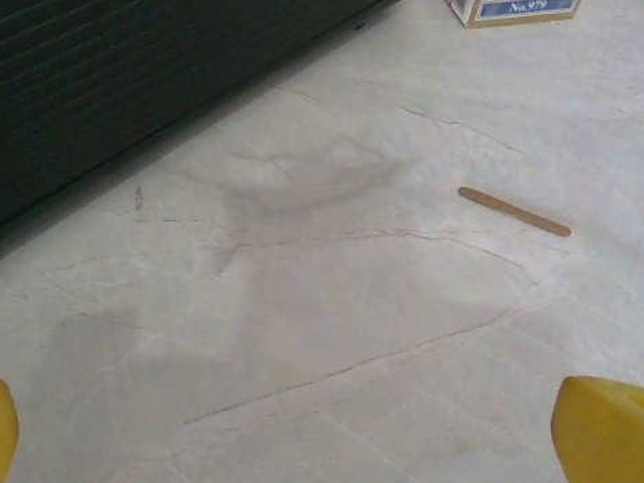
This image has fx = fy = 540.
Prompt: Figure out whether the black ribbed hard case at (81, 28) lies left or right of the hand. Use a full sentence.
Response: Compared with the jaws, the black ribbed hard case at (81, 28) is off to the left.

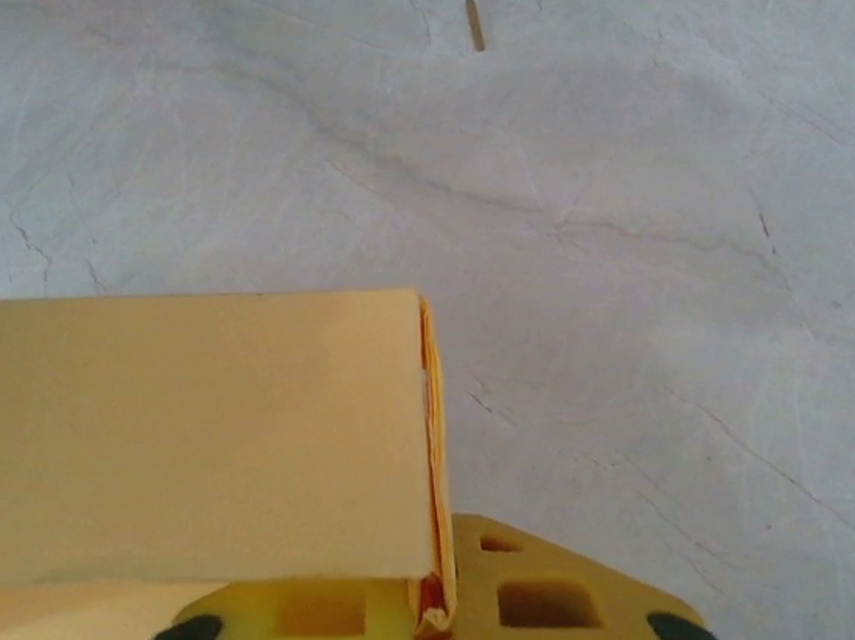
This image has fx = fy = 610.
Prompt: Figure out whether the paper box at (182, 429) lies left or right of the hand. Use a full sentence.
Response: Compared with the jaws, the paper box at (182, 429) is off to the left.

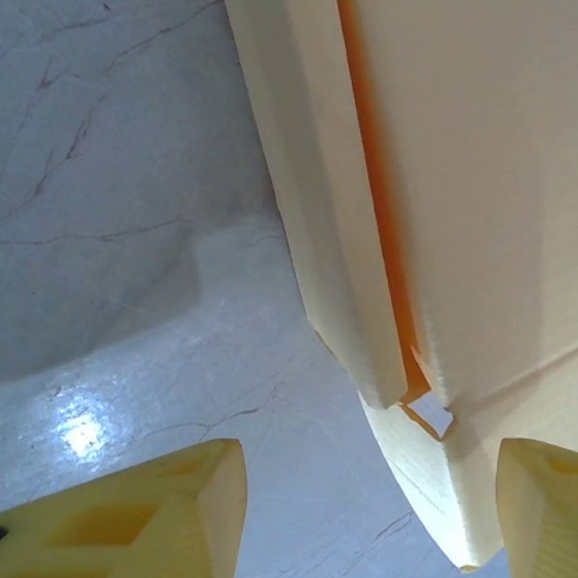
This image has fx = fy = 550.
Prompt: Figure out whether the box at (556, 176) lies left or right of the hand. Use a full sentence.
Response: Compared with the jaws, the box at (556, 176) is off to the right.

